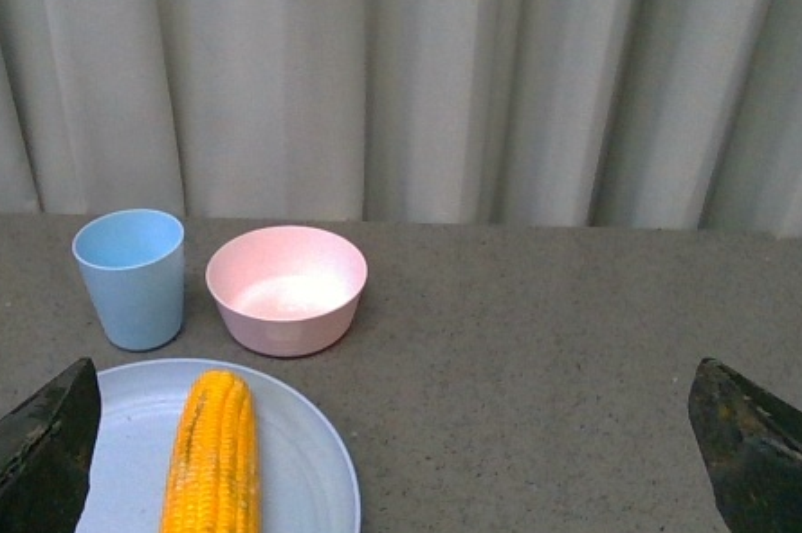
Q1. In the image from the wrist camera, what shift lines the gripper up on the corn at (209, 517)?
A1. Move the gripper 6.3 cm to the left and 23.1 cm down.

Q2. Along the approach axis only, how far from the fingertips to the corn at (209, 517)?
A2. I'd say 15.1 cm.

